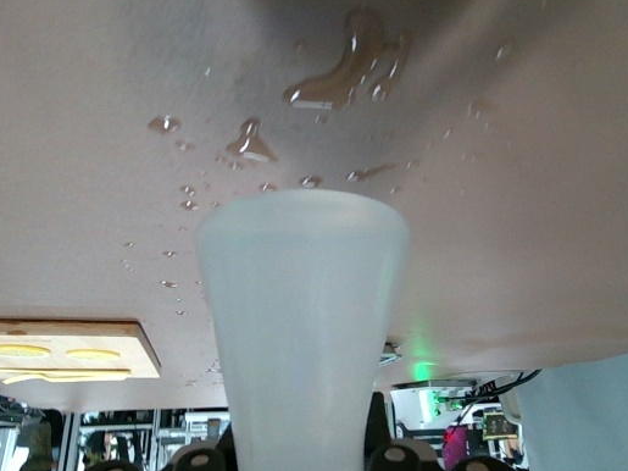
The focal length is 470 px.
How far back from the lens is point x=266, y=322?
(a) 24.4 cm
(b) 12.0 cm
b
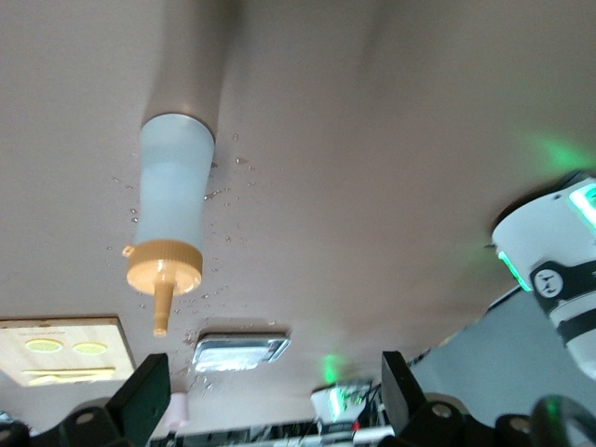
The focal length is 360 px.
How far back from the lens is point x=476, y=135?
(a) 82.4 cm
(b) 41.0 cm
b
